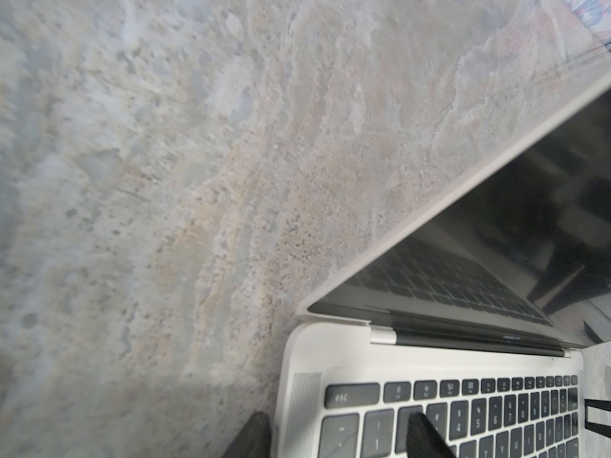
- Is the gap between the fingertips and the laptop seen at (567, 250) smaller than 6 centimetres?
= Nope
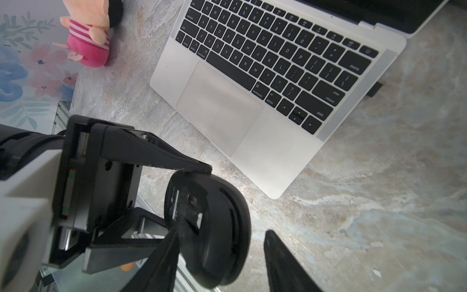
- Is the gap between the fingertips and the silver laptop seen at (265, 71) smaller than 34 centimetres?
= Yep
